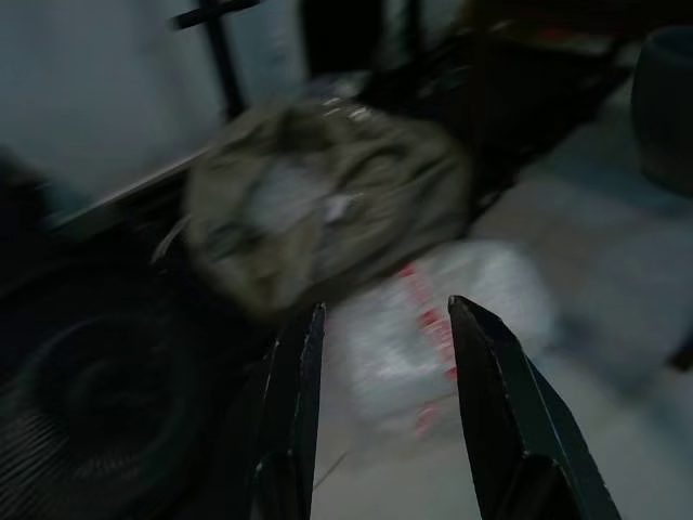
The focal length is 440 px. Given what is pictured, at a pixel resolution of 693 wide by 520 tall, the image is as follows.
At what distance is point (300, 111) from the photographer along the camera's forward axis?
0.887 meters

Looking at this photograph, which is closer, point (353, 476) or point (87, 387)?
point (87, 387)

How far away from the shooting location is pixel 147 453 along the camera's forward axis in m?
0.518

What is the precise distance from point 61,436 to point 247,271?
31.9cm

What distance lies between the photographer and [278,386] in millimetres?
78

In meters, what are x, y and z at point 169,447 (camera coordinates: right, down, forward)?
(-0.218, 0.227, 0.534)

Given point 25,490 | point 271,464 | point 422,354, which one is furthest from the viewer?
point 422,354

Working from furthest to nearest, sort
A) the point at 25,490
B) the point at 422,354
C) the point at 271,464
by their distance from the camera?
1. the point at 422,354
2. the point at 25,490
3. the point at 271,464

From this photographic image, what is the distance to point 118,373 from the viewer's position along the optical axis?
1.621 feet

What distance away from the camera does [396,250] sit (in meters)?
0.801

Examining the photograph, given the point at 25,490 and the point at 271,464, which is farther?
the point at 25,490

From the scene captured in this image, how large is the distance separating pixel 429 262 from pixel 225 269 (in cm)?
36.9

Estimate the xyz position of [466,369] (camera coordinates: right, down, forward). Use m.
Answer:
(0.025, 0.024, 0.096)

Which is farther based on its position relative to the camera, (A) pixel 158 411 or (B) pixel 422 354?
(B) pixel 422 354

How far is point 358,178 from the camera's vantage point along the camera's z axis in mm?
834

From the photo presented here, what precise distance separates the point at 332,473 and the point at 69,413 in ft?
1.708

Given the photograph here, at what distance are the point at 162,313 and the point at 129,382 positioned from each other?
0.278 ft

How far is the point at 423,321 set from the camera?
0.747 metres

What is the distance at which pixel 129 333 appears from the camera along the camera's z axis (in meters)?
0.501

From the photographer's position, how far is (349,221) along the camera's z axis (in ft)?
2.402

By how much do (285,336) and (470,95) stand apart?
92.0cm

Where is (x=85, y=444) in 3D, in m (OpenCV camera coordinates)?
(-0.282, 0.197, 0.471)

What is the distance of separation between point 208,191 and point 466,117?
55.1cm
